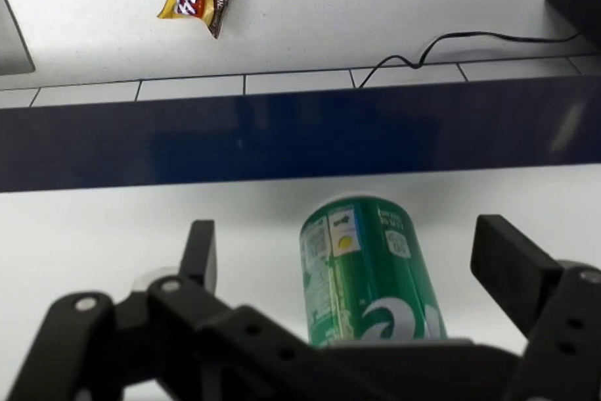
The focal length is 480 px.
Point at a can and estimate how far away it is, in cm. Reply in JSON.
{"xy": [364, 266], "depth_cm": 19.7}
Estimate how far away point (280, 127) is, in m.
0.254
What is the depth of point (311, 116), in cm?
25.9
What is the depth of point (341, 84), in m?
0.914
